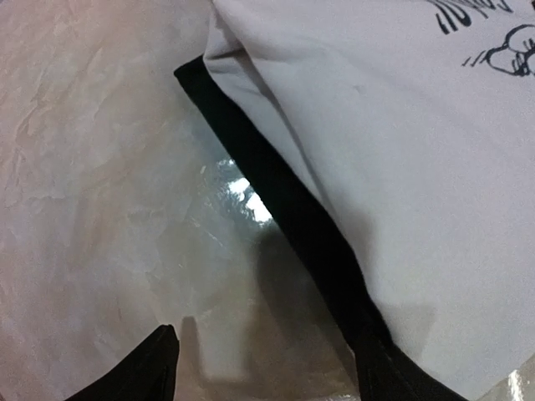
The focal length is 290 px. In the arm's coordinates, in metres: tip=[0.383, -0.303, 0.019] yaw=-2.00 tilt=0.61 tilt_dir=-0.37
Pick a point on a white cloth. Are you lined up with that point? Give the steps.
White cloth: pixel (394, 104)
Where the gripper would land if lowered vertically: (268, 329)
Offset right in the image ≈ 0.055 m
Offset up in the image ≈ 0.093 m
Image right, in the arm's axes = (cos(yaw), sin(yaw)) = (cos(-2.00), sin(-2.00)) = (-0.416, -0.909)
Image up, in the arm's axes = (-sin(yaw), cos(yaw)) = (0.909, -0.416)
Move = offset right * image right + offset up * image up = 0.055 * (-0.416, -0.909) + 0.093 * (0.909, -0.416) = (0.062, -0.089) m
Target = tip + move = (0.383, -0.303) + (0.062, -0.089) = (0.445, -0.392) m
Length of the move = sqrt(0.062^2 + (-0.089)^2) = 0.108 m
Lined up (within 0.02 m)? 0.108 >= 0.02, so no
